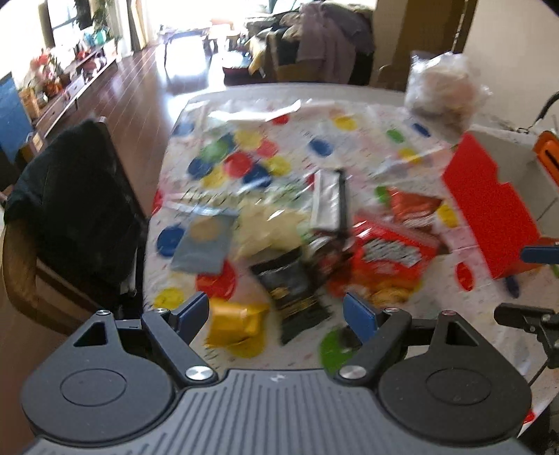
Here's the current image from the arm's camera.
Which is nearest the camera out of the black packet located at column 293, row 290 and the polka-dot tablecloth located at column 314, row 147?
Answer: the black packet
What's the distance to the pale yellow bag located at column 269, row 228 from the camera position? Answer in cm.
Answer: 26.2 cm
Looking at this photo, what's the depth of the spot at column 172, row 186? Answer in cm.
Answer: 33.7 cm
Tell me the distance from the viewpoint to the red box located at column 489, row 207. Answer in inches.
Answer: 11.0 in
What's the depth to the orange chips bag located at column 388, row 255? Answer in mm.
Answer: 248 mm
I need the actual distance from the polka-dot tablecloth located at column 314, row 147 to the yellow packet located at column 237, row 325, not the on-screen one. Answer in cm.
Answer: 30.2 cm
